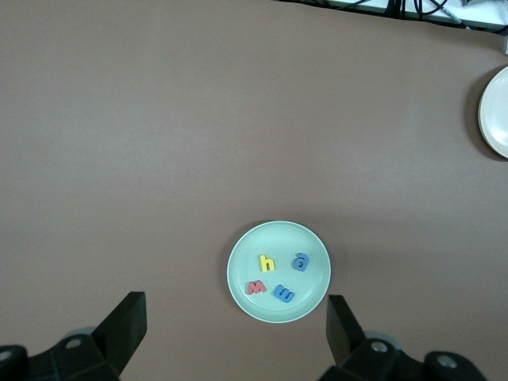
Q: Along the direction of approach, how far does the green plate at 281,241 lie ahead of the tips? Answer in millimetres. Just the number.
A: 437
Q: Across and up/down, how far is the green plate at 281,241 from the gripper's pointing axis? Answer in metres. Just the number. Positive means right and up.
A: (+0.058, -0.070)
